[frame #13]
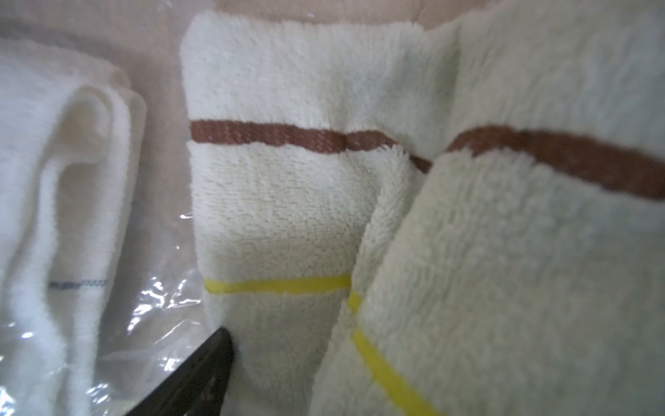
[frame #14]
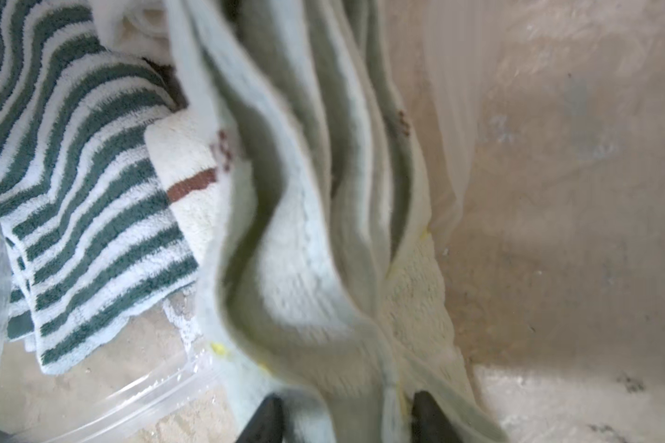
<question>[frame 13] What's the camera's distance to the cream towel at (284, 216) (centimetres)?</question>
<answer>7.9 centimeters.</answer>
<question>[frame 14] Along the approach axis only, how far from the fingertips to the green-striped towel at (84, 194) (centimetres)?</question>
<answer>I'd say 7.9 centimeters.</answer>
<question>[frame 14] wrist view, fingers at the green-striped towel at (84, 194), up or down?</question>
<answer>Up in the wrist-cam view.</answer>
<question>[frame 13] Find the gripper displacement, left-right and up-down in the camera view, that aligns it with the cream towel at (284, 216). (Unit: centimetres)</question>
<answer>1.6 centimeters to the left and 5.0 centimeters up should do it.</answer>
